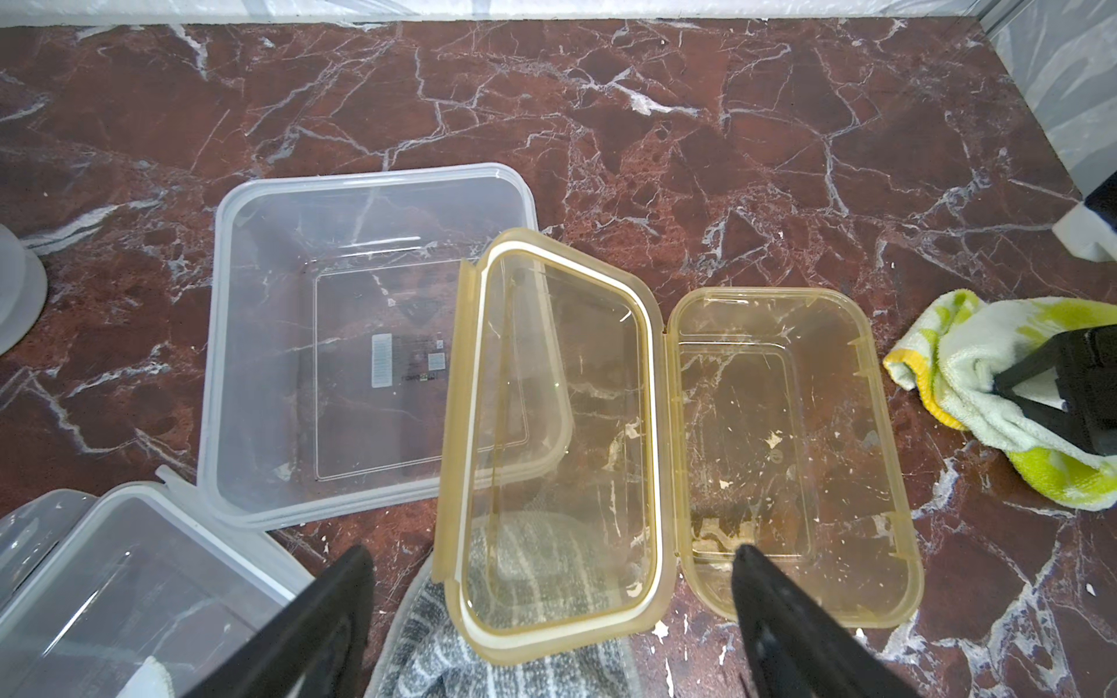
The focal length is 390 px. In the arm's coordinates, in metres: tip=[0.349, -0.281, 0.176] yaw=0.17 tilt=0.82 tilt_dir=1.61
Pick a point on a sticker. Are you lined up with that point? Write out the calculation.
Sticker: pixel (381, 340)
Going straight down, the gripper lands at: (524, 527)
Gap right in the image ≈ -0.100 m
Gap up in the image ≈ 0.111 m
Image right, in the arm's axes = (cos(yaw), sin(yaw)) = (cos(0.17), sin(0.17)) = (0.986, 0.169)
Image up, in the arm's axes = (-sin(yaw), cos(yaw)) = (-0.169, 0.986)
Move = gap right · image right + gap up · image up = -0.100 · (0.986, 0.169) + 0.111 · (-0.169, 0.986) = (-0.117, 0.093) m
New position = tip + move = (0.349, -0.281) + (-0.117, 0.093) = (0.232, -0.188) m
Length of the move = √((-0.117)² + 0.093²) = 0.149 m
Lined up (within 0.02 m)? 0.149 ≥ 0.02, so no
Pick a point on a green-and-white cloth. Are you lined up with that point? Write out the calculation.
Green-and-white cloth: pixel (967, 338)
Going straight down, the gripper lands at: (524, 527)
Gap right in the image ≈ 0.318 m
Gap up in the image ≈ 0.115 m
Image right, in the arm's axes = (cos(yaw), sin(yaw)) = (cos(0.17), sin(0.17)) = (0.986, 0.169)
Image up, in the arm's axes = (-sin(yaw), cos(yaw)) = (-0.169, 0.986)
Move = gap right · image right + gap up · image up = 0.318 · (0.986, 0.169) + 0.115 · (-0.169, 0.986) = (0.294, 0.167) m
New position = tip + move = (0.349, -0.281) + (0.294, 0.167) = (0.643, -0.114) m
Length of the move = √(0.294² + 0.167²) = 0.338 m
Lined up (within 0.02 m)? 0.338 ≥ 0.02, so no
